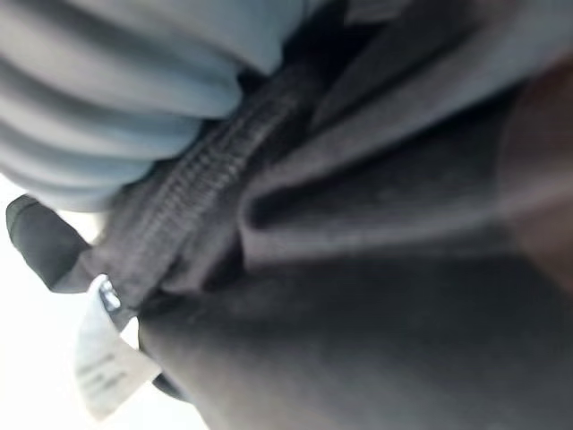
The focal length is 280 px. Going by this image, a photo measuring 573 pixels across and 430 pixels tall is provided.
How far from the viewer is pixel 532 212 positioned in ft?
0.132

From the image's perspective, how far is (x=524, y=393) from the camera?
3.4cm

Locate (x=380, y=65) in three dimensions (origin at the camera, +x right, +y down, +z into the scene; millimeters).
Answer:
(20, -31, 53)

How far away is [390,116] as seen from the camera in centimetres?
4.9

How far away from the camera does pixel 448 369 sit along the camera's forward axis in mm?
39

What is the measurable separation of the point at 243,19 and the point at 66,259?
12.8 cm

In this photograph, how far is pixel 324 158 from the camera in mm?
56

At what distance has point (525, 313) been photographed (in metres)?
0.037

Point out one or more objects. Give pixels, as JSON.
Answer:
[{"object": "small white label", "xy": [103, 359]}]

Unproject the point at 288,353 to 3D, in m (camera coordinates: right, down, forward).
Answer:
(0.003, 0.024, 0.055)

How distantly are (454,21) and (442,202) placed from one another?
1.11 inches

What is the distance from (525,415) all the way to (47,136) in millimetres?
87

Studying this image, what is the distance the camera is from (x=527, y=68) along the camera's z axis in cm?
4.0

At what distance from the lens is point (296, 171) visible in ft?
0.193

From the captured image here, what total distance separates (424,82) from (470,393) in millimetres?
46
